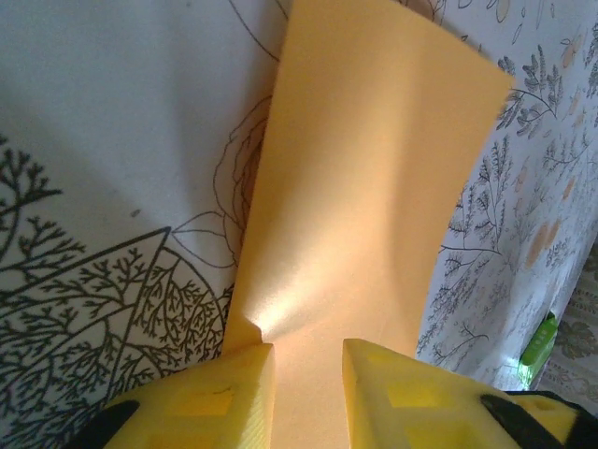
Query: Is pixel (232, 287) more than 2 in from where the picture was taken? (Y/N)
Result: Y
Query: I need to know: is pixel (27, 50) nearer the camera than pixel (342, 221) is? (Y/N)
Result: Y
Query: How far does the camera sit from pixel (497, 30), in inches?
Result: 4.8 in
Query: which one is more distant pixel (237, 254) or pixel (387, 227)
Result: pixel (387, 227)
Query: At what distance from the camera does pixel (424, 195) appear, in inches?
Result: 4.8 in
Query: what is distance between pixel (237, 254) and pixel (387, 227)
Give it in inches.
Result: 2.0 in
Query: Straight-line distance, pixel (497, 30) to pixel (27, 50), in inches?
Result: 5.2 in
